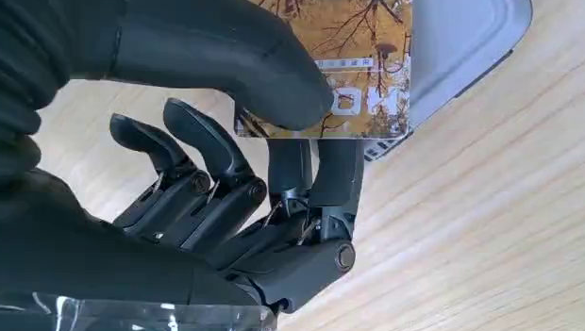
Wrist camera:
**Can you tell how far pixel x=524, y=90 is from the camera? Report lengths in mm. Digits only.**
139

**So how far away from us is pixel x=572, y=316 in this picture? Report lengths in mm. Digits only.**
160

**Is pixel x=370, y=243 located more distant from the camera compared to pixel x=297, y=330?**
nope

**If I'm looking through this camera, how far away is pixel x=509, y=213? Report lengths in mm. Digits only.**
154

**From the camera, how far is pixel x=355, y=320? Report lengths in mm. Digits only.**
194

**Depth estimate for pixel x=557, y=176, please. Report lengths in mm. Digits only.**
145

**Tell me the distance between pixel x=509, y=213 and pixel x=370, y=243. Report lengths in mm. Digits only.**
58

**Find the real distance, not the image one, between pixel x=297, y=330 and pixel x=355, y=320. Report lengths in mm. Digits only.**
32

